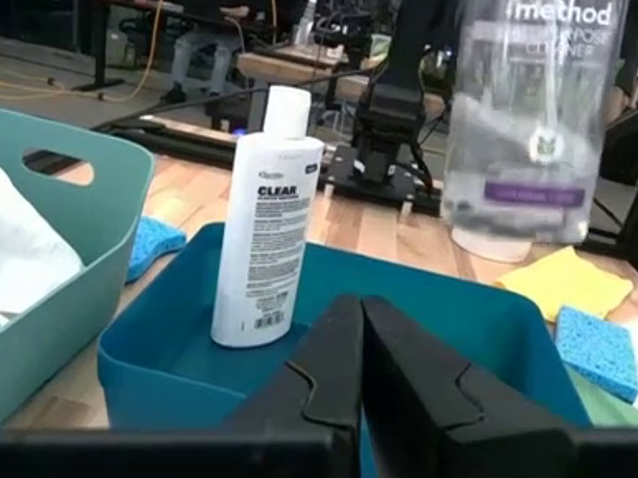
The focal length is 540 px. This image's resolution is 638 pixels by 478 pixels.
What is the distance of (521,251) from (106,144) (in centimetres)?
49.1

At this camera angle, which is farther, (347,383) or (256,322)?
(256,322)

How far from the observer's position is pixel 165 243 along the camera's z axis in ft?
1.576

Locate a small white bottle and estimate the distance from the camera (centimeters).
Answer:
(267, 221), 34.8 centimeters

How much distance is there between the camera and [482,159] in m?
0.277

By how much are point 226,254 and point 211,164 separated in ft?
1.357

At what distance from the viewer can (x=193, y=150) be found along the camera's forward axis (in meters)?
0.752

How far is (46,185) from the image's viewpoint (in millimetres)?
395

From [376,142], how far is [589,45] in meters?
0.482

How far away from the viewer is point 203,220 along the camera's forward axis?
579 mm

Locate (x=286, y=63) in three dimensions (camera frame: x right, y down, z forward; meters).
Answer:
(-0.122, -0.647, 1.953)

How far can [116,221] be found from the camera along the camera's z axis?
1.265 feet

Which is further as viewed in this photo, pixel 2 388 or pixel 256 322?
pixel 256 322

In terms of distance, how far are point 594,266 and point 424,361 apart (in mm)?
704

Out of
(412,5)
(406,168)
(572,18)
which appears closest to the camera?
(572,18)

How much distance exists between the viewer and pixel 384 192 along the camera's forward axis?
0.724m

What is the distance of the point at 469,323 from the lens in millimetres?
413

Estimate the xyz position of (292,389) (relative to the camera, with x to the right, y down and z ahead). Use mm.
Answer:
(-3, 18, 66)
